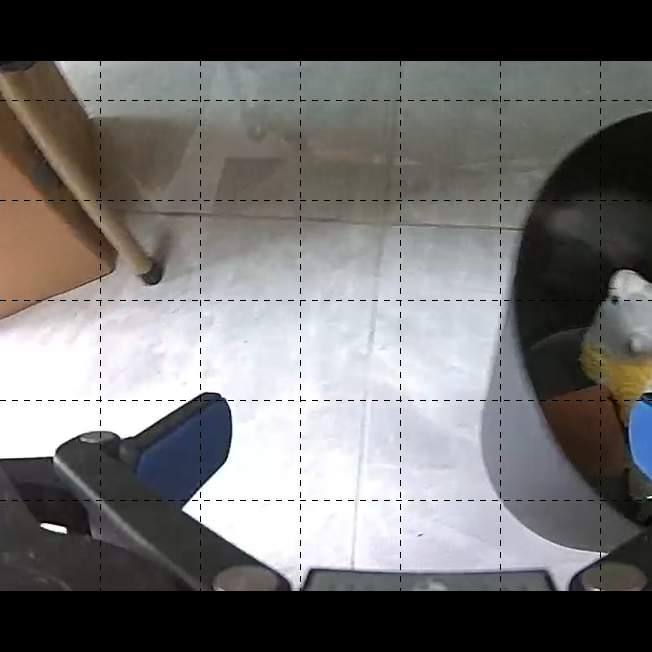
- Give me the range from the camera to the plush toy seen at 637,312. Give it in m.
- around 0.394 metres
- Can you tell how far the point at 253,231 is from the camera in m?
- around 0.596 metres
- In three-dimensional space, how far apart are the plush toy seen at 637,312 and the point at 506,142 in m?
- around 0.266 metres
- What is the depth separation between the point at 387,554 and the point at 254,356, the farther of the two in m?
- around 0.074 metres
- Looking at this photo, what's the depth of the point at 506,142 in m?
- around 0.590 metres
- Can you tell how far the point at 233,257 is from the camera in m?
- around 0.589 metres
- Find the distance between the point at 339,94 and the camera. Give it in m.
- around 0.640 metres
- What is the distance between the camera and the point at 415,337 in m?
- around 0.536 metres
